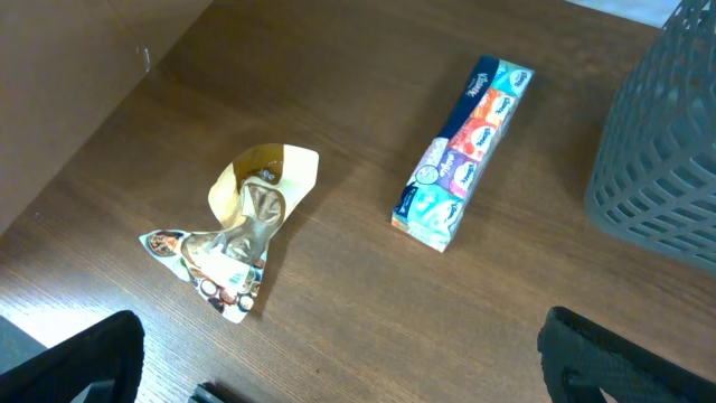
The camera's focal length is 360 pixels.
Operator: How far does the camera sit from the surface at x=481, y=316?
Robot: 16.3 inches.
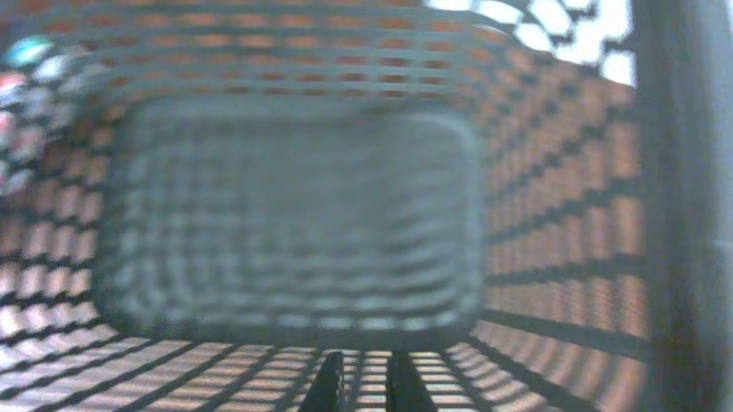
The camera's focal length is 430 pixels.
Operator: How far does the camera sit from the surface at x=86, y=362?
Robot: 11.8 inches.
